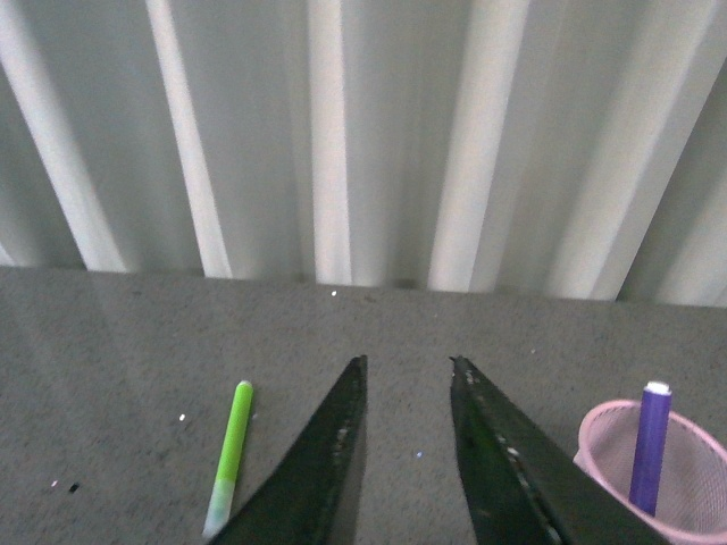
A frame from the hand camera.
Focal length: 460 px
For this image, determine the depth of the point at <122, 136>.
508 mm
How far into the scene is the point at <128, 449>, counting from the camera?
369 mm
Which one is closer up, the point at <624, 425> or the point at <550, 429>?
the point at <624, 425>
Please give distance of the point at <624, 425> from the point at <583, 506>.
298 mm
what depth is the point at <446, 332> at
510 mm
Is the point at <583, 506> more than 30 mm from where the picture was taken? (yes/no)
yes
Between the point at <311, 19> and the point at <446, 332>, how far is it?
343 mm
